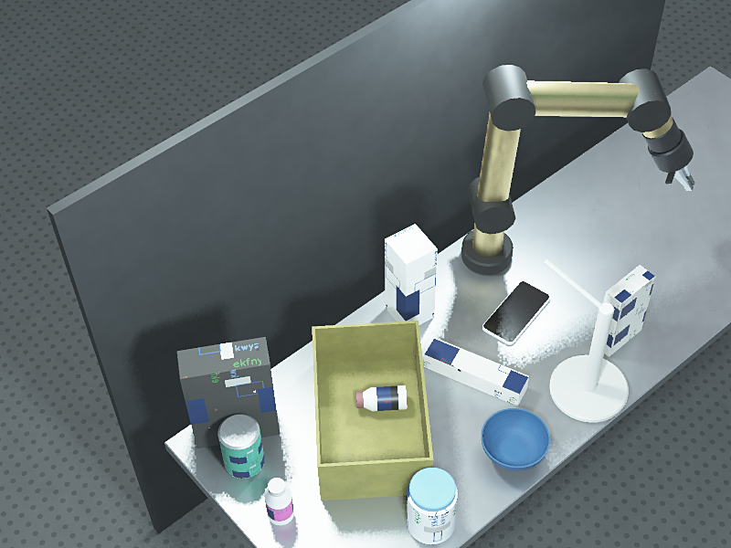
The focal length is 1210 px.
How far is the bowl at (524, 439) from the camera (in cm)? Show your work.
Actual size: about 12.3 cm
Opposite edges: (482, 439), (549, 439)
Size in pixels = 549 - 482 = 67 px
Distance = focal length * actual size / size in pixels = 1210 * 12.3 / 67 = 222.1 cm
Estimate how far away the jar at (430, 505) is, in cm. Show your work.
Actual size: about 8.1 cm
Opposite edges: (408, 505), (456, 506)
Size in pixels = sqrt((456 - 408)^2 + (506 - 505)^2) = 48 px
Distance = focal length * actual size / size in pixels = 1210 * 8.1 / 48 = 204.2 cm
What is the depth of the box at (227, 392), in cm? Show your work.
Actual size: about 15.3 cm
Opposite edges: (186, 399), (272, 385)
Size in pixels = sqrt((272 - 186)^2 + (399 - 385)^2) = 87 px
Distance = focal length * actual size / size in pixels = 1210 * 15.3 / 87 = 212.8 cm
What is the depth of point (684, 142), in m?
2.31
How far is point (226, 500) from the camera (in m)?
2.17
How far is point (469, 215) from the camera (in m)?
2.88
